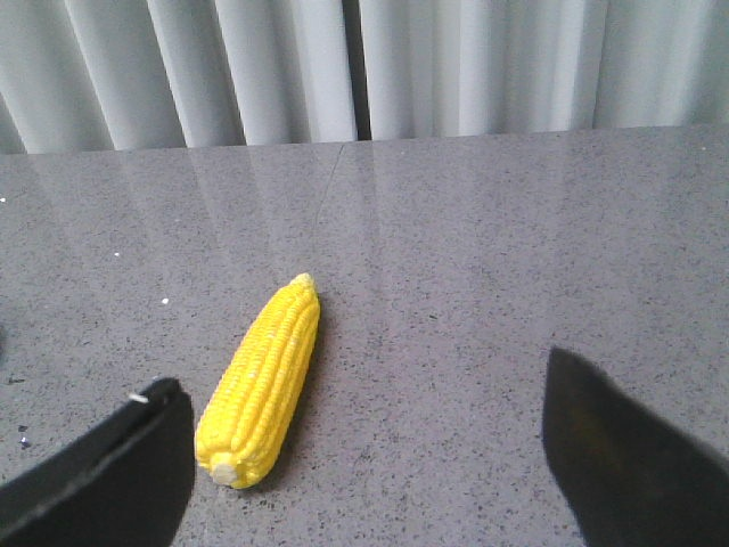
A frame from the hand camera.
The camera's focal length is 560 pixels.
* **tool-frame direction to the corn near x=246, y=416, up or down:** down
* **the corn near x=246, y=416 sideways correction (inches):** 3 left
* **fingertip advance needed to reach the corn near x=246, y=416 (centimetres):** 16
